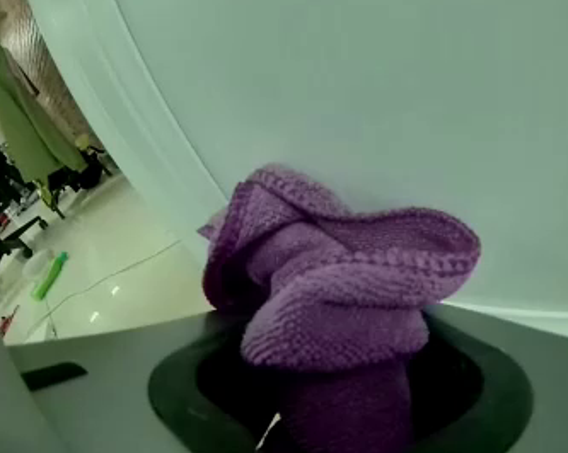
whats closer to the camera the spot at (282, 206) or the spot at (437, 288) the spot at (437, 288)
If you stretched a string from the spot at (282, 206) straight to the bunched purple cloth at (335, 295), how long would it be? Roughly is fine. 0.03 meters
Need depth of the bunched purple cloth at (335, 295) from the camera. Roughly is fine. 0.06 meters
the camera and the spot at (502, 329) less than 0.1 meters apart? yes
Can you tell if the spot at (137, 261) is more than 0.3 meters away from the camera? yes
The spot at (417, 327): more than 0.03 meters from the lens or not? yes
